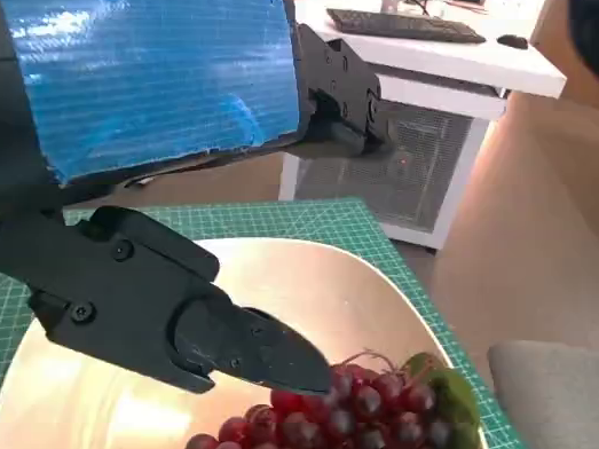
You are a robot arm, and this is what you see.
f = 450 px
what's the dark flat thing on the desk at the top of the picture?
a keyboard
How far off is the spot at pixel <140, 434> from whoever took this picture?
25.5 cm.
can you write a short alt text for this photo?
a black robot gripper reaches over a pale round dish holding dark red fruit, with a white desk in the background.
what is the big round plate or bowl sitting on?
a green grid mat
